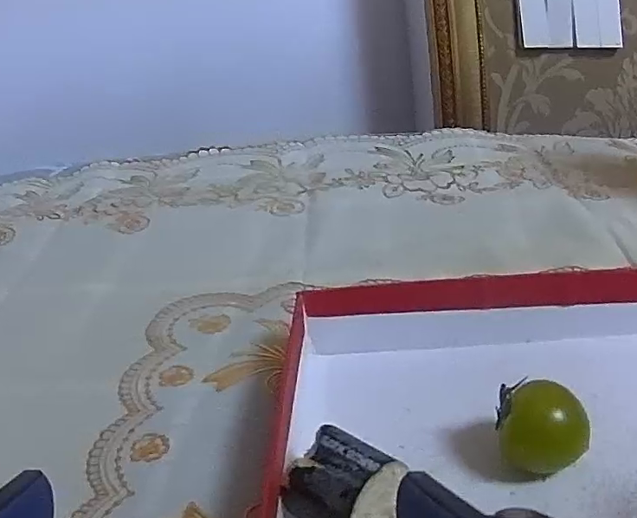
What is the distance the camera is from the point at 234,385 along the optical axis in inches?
11.64

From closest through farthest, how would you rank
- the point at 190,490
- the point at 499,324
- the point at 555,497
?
the point at 555,497 → the point at 190,490 → the point at 499,324

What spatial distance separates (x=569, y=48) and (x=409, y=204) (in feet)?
1.784

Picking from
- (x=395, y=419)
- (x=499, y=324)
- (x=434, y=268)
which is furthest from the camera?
(x=434, y=268)

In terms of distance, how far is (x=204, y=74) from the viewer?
88.9 cm

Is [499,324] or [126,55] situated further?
[126,55]

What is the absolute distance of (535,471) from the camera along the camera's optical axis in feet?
0.717

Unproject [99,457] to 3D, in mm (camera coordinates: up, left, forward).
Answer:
(-85, 93, 257)

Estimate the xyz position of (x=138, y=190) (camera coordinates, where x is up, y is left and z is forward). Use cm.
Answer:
(6.4, 16.1, 56.8)

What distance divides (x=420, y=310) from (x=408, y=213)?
170 mm

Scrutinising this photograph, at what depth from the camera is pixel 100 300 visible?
0.388m

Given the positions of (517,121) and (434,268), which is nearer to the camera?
(434,268)

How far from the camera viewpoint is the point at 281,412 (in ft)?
0.736

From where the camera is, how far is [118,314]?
37.1 centimetres

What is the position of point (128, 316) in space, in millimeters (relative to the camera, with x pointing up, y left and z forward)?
(-33, 111, 367)

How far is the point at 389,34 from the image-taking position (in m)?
0.905

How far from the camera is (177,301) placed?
37.9 cm

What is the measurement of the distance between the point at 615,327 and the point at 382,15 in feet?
2.328

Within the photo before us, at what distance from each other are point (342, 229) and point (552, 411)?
0.816 feet

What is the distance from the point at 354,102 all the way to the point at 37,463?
2.543ft

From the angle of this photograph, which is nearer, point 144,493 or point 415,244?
point 144,493

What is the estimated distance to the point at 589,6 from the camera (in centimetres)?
82.3

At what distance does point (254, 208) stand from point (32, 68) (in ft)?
1.816
